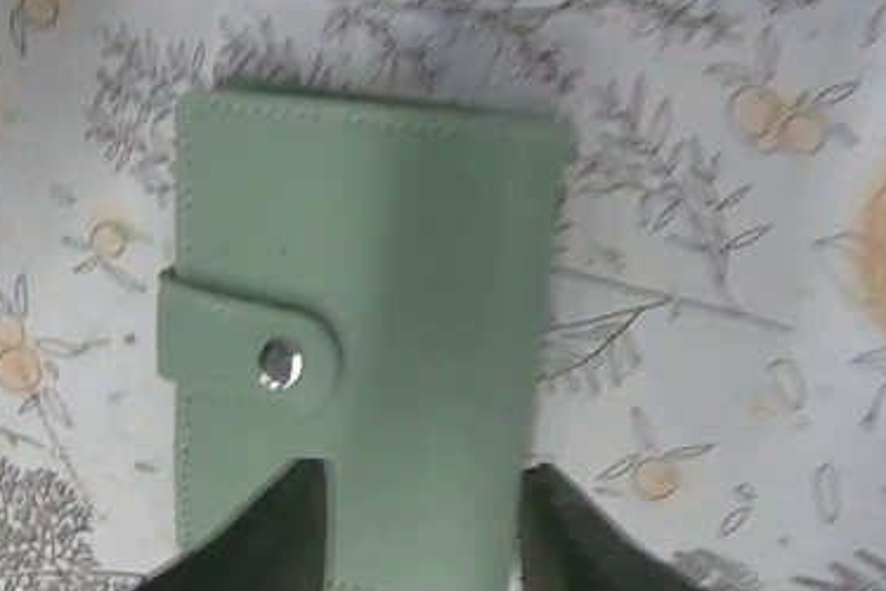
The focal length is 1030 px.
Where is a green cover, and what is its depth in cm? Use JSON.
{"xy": [365, 209], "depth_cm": 19.7}
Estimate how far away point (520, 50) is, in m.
0.202
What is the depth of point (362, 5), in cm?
20.6
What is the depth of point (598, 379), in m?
0.215
